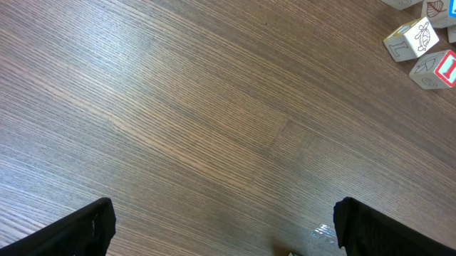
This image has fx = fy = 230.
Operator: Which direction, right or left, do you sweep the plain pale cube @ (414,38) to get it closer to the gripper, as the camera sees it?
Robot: left
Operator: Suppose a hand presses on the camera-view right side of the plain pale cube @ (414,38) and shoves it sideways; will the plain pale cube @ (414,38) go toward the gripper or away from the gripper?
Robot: toward the gripper
